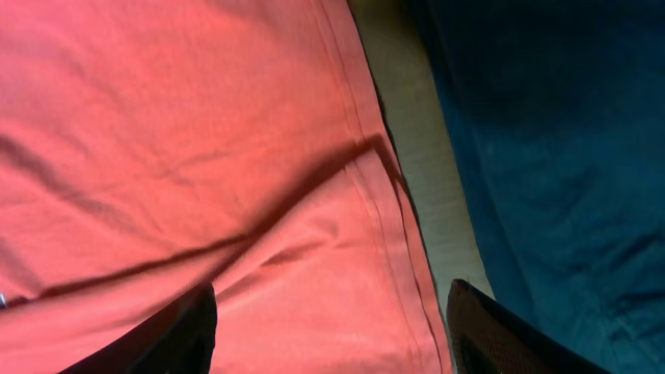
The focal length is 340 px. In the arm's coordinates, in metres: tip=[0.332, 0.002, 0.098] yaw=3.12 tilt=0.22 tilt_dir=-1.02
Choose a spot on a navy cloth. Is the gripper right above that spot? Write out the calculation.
Navy cloth: at (548, 65)
Where the gripper would land: (352, 199)
Offset right in the image ≈ 0.085 m
Offset up in the image ≈ 0.073 m
Image right, in the arm's axes = (cos(yaw), sin(yaw)) = (cos(3.12), sin(3.12)) = (-1.000, 0.022)
Image up, in the arm's axes = (-sin(yaw), cos(yaw)) = (-0.022, -1.000)
Move = offset right · image right + offset up · image up = 0.085 · (-1.000, 0.022) + 0.073 · (-0.022, -1.000) = (-0.087, -0.071) m
Target = tip + move = (0.332, 0.002) + (-0.087, -0.071) = (0.245, -0.069) m
Length of the move = √((-0.087)² + (-0.071)²) = 0.112 m
Lined up (within 0.02 m)? 0.112 ≥ 0.02, so no
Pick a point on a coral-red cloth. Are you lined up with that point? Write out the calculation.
Coral-red cloth: at (197, 159)
Where the gripper would land: (352, 199)
Offset right in the image ≈ -0.095 m
Offset up in the image ≈ 0.022 m
Image right, in the arm's axes = (cos(yaw), sin(yaw)) = (cos(3.12), sin(3.12)) = (-1.000, 0.022)
Image up, in the arm's axes = (-sin(yaw), cos(yaw)) = (-0.022, -1.000)
Move = offset right · image right + offset up · image up = -0.095 · (-1.000, 0.022) + 0.022 · (-0.022, -1.000) = (0.095, -0.024) m
Target = tip + move = (0.332, 0.002) + (0.095, -0.024) = (0.427, -0.022) m
Length of the move = √(0.095² + (-0.024)²) = 0.098 m
Lined up (within 0.02 m)? 0.098 ≥ 0.02, so no
